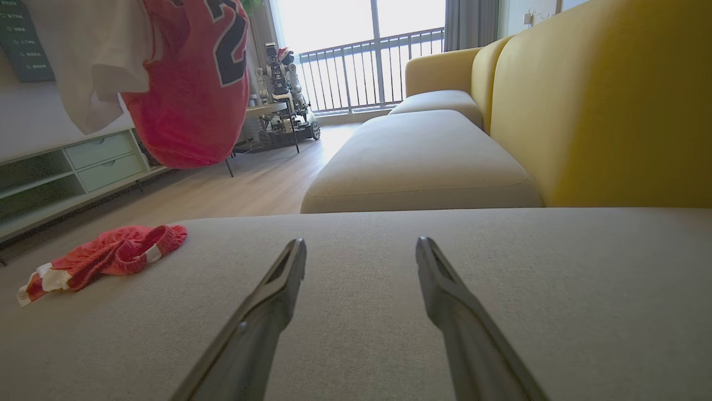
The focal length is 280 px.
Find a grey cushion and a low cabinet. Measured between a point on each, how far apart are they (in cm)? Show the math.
Grey cushion: pixel (500, 311), depth ~ 22.5 cm
Low cabinet: pixel (83, 161), depth ~ 173.4 cm
Offset across the image ~ 190.7 cm
Depth offset = 173.4 - 22.5 = 150.9 cm
Distance = sqrt(offset across the image**2 + depth offset**2) = sqrt(190.7**2 + 150.9**2) = 243.2 cm
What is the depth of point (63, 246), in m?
1.483
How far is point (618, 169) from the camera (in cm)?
44.1
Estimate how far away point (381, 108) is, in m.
3.538
